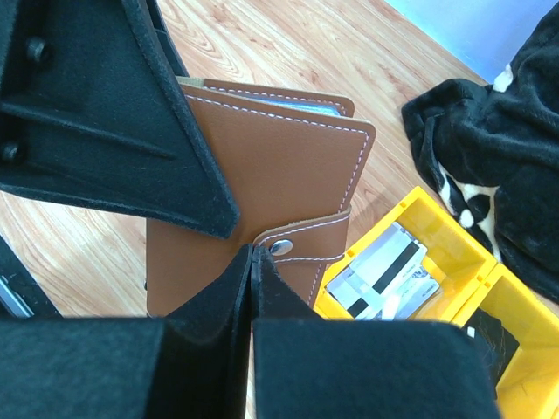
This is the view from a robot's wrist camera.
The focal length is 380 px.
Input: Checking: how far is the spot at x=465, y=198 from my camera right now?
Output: The spot at x=465, y=198 is at a depth of 496mm.
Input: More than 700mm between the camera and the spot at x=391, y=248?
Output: No.
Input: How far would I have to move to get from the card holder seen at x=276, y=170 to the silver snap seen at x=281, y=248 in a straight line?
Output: Measured point to point, the card holder seen at x=276, y=170 and the silver snap seen at x=281, y=248 are 30mm apart.
